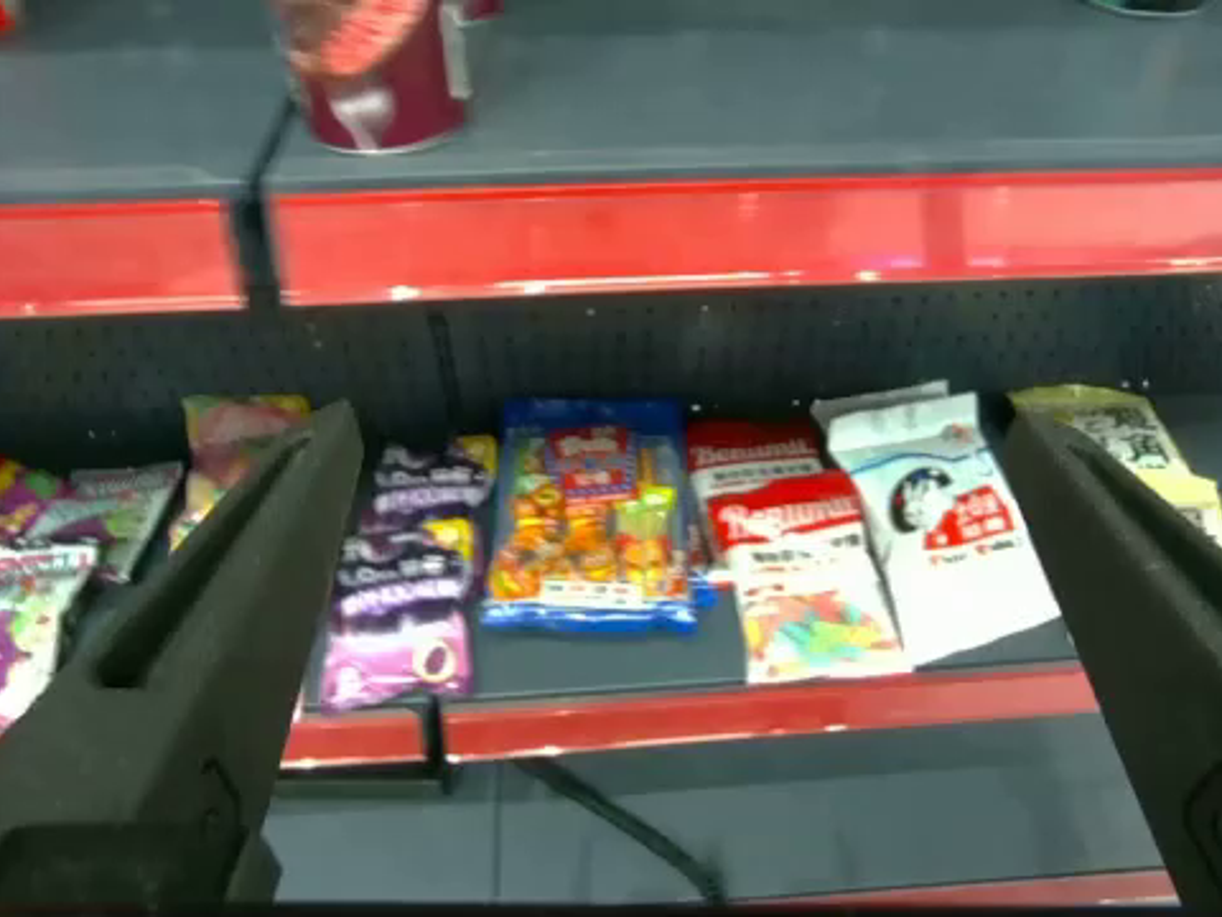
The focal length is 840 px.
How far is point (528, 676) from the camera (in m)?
0.608
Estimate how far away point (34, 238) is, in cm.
30.6
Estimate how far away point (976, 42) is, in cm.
39.9
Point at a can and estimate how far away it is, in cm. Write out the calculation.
Location: (375, 49)
Opposite edges: (296, 76), (467, 76)
Size in the image = 467 − 296 = 171 px
Real size ≈ 6.2 cm
Distance = focal length × real size ÷ size in the image = 840 × 6.2 ÷ 171 = 30.5 cm
